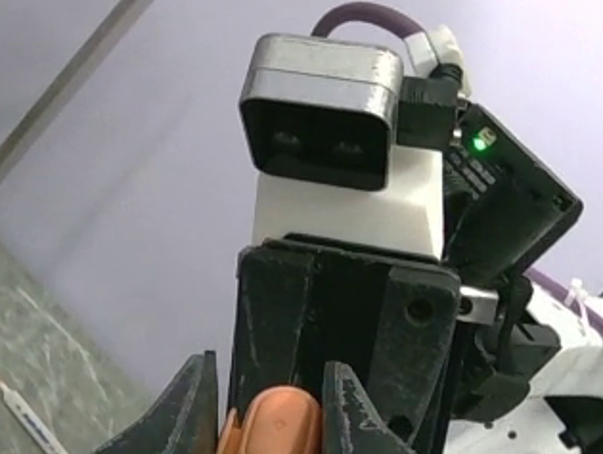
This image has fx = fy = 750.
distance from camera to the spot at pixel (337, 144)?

Maybe 20.9 cm.

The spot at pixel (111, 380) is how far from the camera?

The depth is 77.1 cm.

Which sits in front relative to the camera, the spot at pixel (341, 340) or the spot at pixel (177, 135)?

That would be the spot at pixel (341, 340).

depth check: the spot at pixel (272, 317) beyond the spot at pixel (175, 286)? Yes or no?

no

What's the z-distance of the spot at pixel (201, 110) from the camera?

Depth: 81.4 cm.

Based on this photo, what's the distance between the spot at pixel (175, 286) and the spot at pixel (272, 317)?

Straight line: 64.4 cm.

